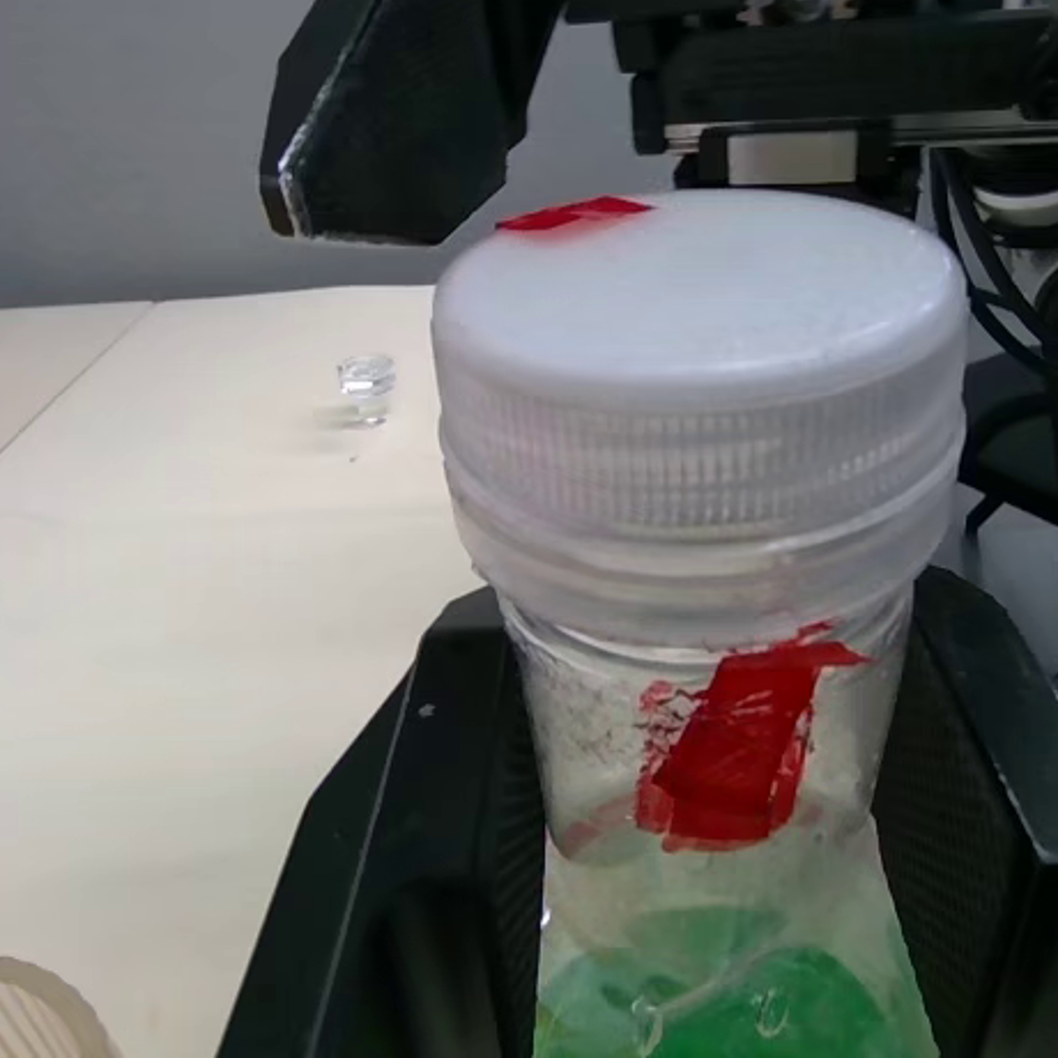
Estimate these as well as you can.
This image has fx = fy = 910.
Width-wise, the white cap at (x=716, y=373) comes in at 3.5 cm.
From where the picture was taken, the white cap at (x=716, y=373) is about 5.3 cm away.
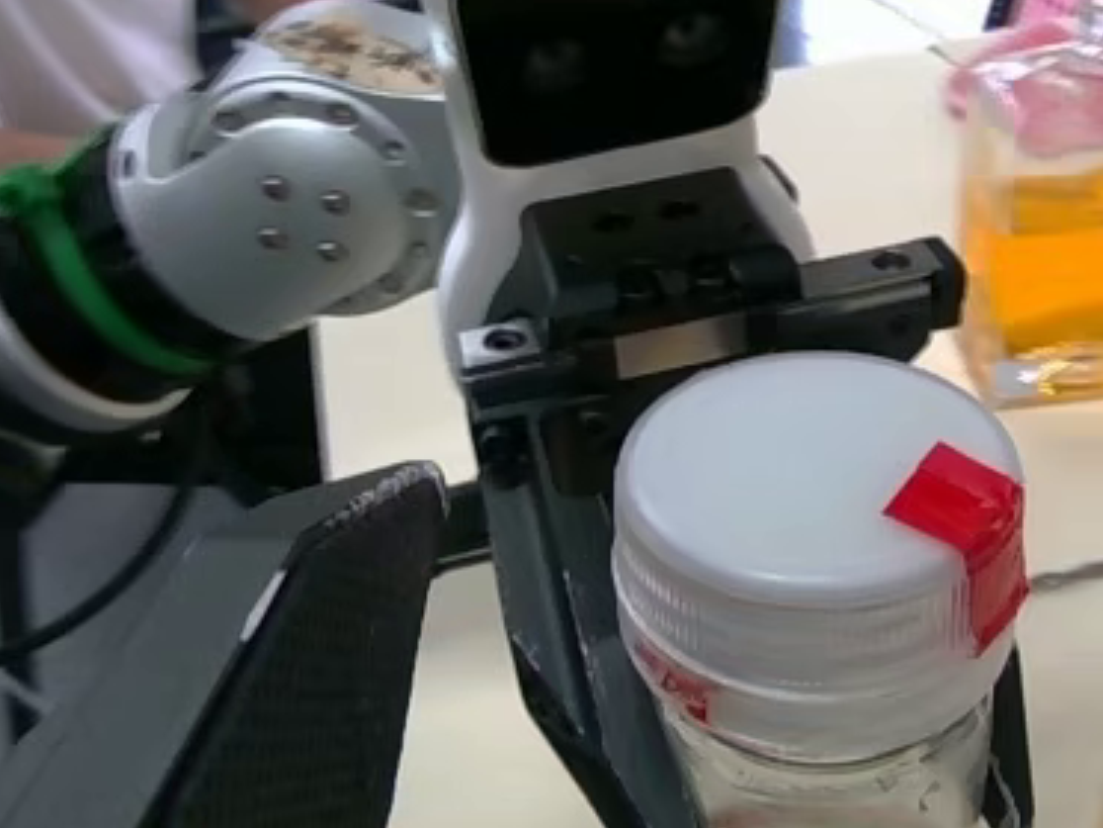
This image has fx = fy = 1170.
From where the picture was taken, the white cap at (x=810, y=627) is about 9.2 cm away.
